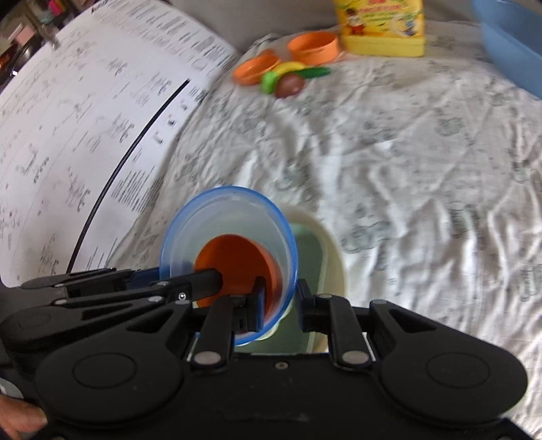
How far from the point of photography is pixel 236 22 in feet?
1.656

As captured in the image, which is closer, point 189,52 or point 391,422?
point 391,422

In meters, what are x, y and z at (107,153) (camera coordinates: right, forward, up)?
(-0.323, 0.379, 0.132)

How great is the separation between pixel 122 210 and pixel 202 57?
0.427m

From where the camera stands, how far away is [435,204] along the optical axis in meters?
0.214

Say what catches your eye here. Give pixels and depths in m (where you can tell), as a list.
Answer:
- yellow printed box (382, 26): 0.290 m
- larger blue bowl (508, 44)
- white plate (330, 250): 0.211 m
- orange bowl (236, 270): 0.152 m

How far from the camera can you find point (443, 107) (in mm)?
258

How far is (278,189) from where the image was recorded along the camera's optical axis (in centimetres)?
28.4

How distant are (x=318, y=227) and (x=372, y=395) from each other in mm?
186

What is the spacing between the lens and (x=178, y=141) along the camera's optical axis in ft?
1.478

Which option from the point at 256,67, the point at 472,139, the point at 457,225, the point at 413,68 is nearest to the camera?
the point at 457,225

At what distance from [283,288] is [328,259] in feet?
0.257

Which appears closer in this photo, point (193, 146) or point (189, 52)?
point (193, 146)

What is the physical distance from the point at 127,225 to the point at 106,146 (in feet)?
0.528

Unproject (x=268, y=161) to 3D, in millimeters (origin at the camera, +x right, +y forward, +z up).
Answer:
(-16, 313, 79)

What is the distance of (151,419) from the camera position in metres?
0.033

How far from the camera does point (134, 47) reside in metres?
0.412

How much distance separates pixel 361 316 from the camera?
8.5cm
